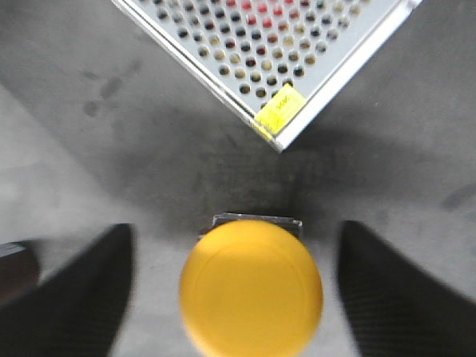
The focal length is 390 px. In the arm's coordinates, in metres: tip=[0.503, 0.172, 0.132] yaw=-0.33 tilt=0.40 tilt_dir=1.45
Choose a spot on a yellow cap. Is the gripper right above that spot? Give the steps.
Yellow cap: at (251, 288)
Spot straight below the gripper: (237, 250)
Error right in the picture ~ 0.004 m
Error up in the picture ~ -0.007 m
Picture right, in the arm's axes = (cos(yaw), sin(yaw)) = (cos(-0.33), sin(-0.33)) = (0.946, -0.324)
Picture up, in the arm's axes = (-sin(yaw), cos(yaw)) = (0.324, 0.946)
Move = error right * picture right + error up * picture up = 0.004 * (0.946, -0.324) + (-0.007) * (0.324, 0.946) = (0.002, -0.008) m
Target = tip + move = (0.503, 0.172) + (0.002, -0.008) = (0.505, 0.164) m
Distance to move = sqrt(0.002**2 + (-0.008)**2) = 0.008 m
Lined up (within 0.02 m)? 0.008 < 0.02, so yes
